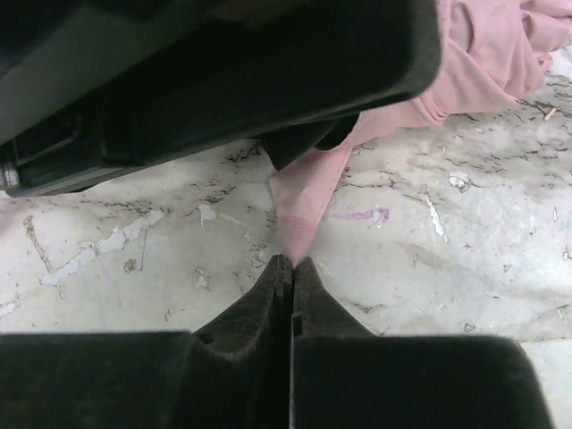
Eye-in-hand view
lens-to-point at x=329, y=303 distance: 3.7 in
lens-to-point at x=182, y=77 distance: 2.4 in
lens-to-point at x=268, y=246 distance: 6.1 in
lens-to-point at x=212, y=315 distance: 6.2 in
lens-to-point at x=516, y=49 distance: 4.1 in
